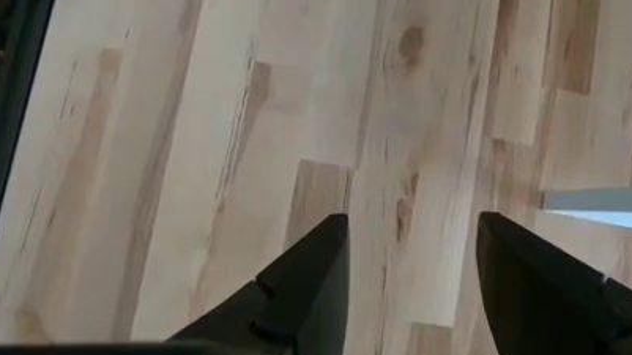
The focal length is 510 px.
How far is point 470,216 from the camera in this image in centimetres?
37.9

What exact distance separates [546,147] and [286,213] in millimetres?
207

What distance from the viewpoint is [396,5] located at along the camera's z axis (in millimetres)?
381

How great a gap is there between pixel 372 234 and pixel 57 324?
0.704 ft

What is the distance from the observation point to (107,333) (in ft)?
1.167

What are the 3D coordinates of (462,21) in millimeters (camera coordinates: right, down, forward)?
(115, -122, 385)

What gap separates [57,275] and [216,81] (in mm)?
164

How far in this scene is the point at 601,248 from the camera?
0.386 m

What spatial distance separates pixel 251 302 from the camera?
7.0 centimetres

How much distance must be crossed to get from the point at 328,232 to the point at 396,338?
30.0cm

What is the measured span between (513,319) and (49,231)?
34.1 centimetres

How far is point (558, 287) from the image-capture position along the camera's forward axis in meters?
0.069

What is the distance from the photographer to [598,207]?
30.9 cm

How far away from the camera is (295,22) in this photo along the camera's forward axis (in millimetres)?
374

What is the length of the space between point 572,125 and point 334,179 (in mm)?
196

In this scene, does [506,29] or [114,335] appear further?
[506,29]

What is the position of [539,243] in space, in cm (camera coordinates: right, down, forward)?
(3.8, 1.1, 8.5)

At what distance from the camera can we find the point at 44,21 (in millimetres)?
359

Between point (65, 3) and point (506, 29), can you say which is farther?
point (506, 29)

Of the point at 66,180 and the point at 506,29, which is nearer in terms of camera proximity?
the point at 66,180

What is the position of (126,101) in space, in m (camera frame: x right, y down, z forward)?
(-0.128, -0.052, 0.363)
